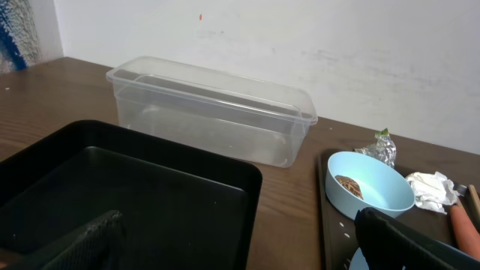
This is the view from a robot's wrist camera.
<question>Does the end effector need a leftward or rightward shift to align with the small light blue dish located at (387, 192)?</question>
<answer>The small light blue dish located at (387, 192)? right.</answer>
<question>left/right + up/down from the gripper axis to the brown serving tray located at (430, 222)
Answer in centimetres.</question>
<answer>It's 27.6 cm right and 19.7 cm down.</answer>
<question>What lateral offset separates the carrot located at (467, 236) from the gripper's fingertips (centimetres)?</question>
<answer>Something like 29.1 cm right.</answer>
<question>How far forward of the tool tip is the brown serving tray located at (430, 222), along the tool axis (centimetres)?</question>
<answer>Something like 19.0 cm.</answer>
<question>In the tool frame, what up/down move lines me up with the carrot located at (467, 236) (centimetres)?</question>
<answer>It's 18.2 cm down.</answer>
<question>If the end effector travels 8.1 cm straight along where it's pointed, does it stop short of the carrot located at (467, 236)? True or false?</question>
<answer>True.</answer>
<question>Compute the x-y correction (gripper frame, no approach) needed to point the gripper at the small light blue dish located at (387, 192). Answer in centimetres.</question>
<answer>Move 21.8 cm right and 16.4 cm down.</answer>
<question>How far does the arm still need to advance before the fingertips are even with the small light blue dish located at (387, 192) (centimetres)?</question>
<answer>About 21.7 cm, forward only.</answer>
